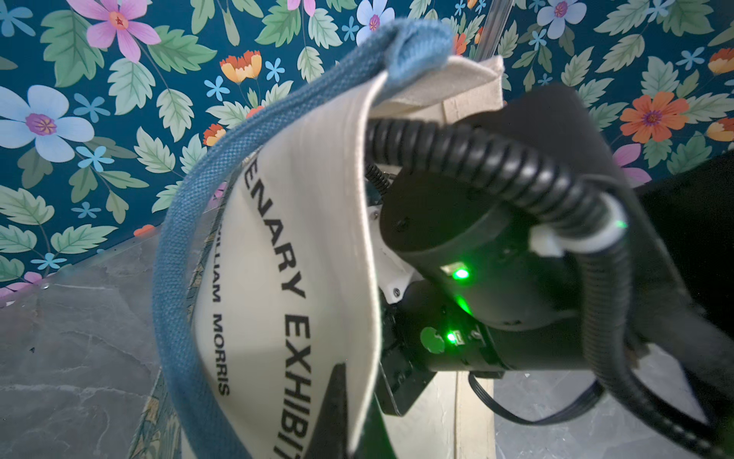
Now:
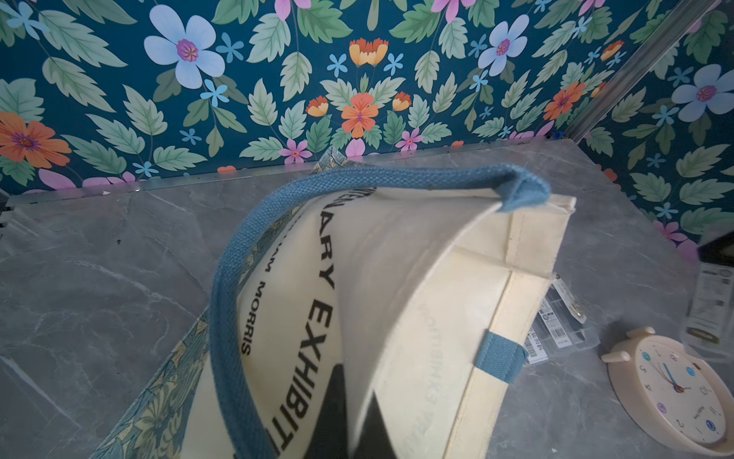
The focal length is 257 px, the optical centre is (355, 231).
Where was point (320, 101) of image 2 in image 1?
[215, 129]
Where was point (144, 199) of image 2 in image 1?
[54, 293]
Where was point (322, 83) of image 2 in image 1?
[209, 111]
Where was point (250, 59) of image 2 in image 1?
[118, 111]
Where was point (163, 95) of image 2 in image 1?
[34, 178]
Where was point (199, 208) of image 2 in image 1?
[120, 281]
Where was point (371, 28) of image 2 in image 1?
[234, 43]
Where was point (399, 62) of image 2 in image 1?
[279, 67]
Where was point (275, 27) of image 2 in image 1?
[132, 72]
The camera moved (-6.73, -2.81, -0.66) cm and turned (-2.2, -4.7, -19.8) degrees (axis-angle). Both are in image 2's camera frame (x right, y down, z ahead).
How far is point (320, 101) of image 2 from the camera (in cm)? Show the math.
Same point in image 1: (215, 129)
Lens distortion: small, but non-square pixels can throw off triangulation
Depth ≈ 43.0 cm
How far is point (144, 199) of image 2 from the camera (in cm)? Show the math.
Same point in image 1: (54, 293)
Lens distortion: small
With the camera's turn undone = (54, 293) rotated by (2.2, 4.7, 19.8) degrees = (99, 185)
Shift in x = 99 − 144 = -45 px
Pixels from centre = 99 − 355 = -256 px
Depth = (focal length × move right − pixels from centre × move ahead) / shift = (257 × (-6.73) − (-256) × (-0.66)) / (-45) = (-1729.61 − 168.96) / (-45) = -1898.57 / (-45) = 42.2 cm
